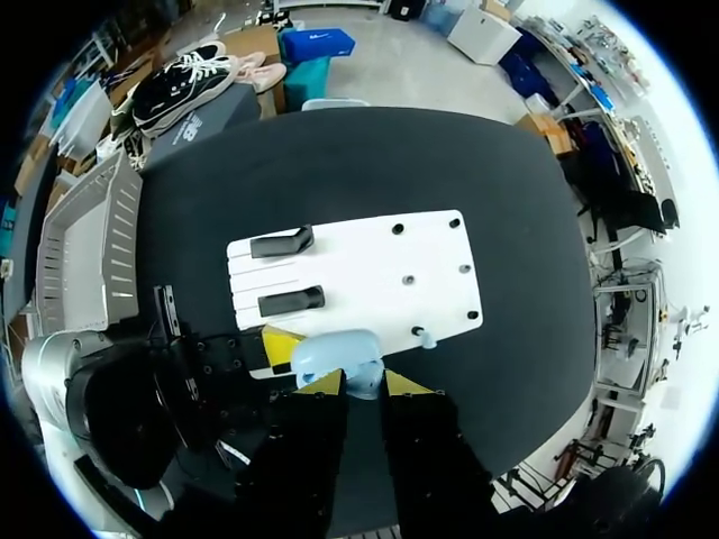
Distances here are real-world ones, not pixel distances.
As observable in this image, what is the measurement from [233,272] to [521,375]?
17.74 inches

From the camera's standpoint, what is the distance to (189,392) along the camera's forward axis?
0.339ft

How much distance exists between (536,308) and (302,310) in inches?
14.24

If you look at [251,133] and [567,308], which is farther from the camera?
[567,308]

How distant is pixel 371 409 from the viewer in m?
0.264

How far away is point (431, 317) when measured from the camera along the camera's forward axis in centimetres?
27.6

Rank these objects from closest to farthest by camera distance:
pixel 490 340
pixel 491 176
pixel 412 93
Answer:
1. pixel 490 340
2. pixel 491 176
3. pixel 412 93

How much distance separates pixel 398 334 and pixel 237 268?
0.199 m

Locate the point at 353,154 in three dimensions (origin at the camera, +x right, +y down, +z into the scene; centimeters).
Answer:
(-1.5, -17.0, 28.2)

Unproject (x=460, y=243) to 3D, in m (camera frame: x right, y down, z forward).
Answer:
(0.125, -0.051, 0.291)

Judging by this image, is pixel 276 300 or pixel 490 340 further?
pixel 490 340

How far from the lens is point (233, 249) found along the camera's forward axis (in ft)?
0.791

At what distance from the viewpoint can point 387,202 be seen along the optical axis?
284 millimetres

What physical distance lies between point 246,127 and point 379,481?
553 mm

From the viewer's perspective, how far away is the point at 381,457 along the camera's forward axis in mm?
262

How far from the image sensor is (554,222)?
346 millimetres

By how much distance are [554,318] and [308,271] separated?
42.5cm

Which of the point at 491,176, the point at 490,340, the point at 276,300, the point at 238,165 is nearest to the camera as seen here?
the point at 276,300

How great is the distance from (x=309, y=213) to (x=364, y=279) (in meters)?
0.101

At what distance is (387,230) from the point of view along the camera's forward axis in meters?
0.273

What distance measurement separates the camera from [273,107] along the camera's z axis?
71.3 centimetres

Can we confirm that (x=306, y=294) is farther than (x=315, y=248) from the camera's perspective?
No

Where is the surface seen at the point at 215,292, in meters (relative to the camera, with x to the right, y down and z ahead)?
(-0.177, 0.012, 0.241)
